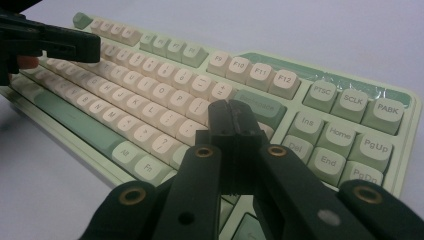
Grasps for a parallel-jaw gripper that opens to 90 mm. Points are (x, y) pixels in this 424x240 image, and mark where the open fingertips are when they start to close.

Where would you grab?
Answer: [[101, 39], [121, 21]]

